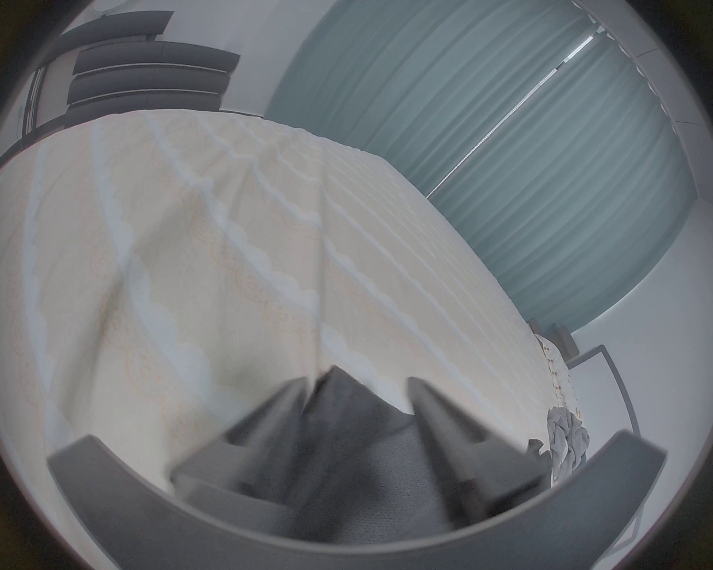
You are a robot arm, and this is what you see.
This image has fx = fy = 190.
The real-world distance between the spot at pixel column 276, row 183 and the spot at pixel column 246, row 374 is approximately 19.5 centimetres.
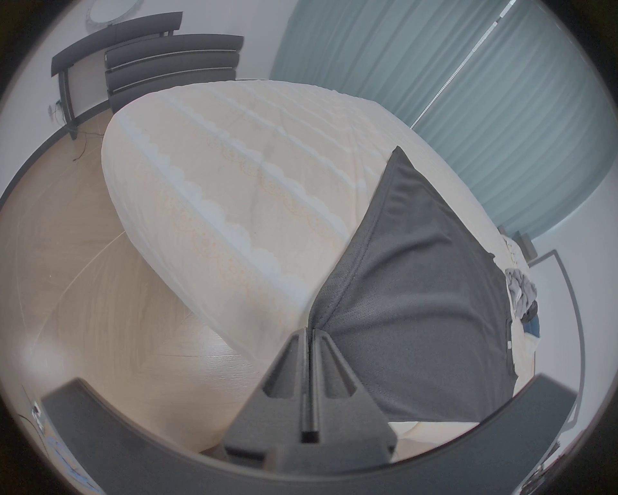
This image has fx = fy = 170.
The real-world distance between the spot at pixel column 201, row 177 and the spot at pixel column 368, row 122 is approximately 48.6 centimetres.
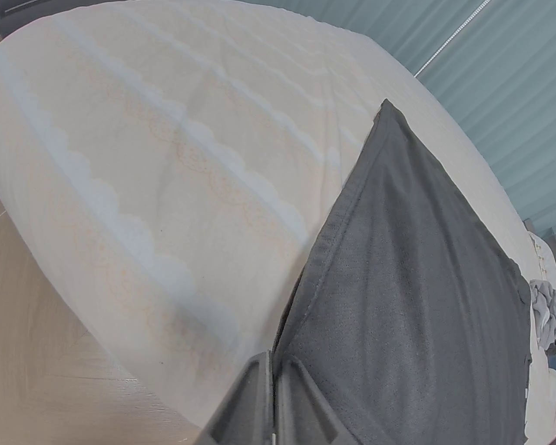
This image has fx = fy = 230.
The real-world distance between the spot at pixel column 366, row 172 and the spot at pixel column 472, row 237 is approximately 23.9 centimetres.
